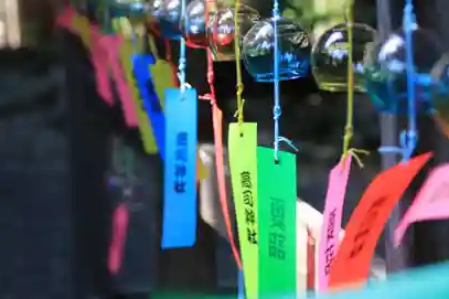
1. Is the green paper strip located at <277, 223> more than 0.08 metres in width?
Nope.
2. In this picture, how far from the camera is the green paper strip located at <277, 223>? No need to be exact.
1.3 metres.
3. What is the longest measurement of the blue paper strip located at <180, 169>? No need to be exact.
0.2 metres.
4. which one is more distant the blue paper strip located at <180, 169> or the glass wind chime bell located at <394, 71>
The blue paper strip.
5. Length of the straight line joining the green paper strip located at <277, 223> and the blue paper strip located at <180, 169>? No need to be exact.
0.2 metres.
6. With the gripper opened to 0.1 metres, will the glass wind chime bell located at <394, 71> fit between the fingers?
Yep.
